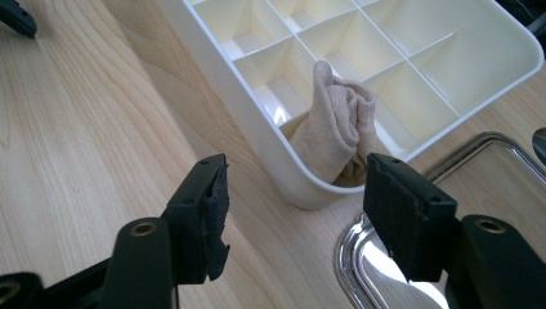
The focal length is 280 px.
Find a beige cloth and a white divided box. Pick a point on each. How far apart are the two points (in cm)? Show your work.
Beige cloth: at (332, 139), depth ≈ 14.6 cm
White divided box: at (441, 54), depth ≈ 25.1 cm
Gap across the image ≈ 14.6 cm
Depth gap = 25.1 - 14.6 = 10.5 cm
Total distance = sqrt(gap across the image^2 + depth gap^2) = sqrt(14.6^2 + 10.5^2) = 18.0 cm
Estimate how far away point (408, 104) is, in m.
0.227
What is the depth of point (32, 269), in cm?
17.3
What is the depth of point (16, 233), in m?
0.179
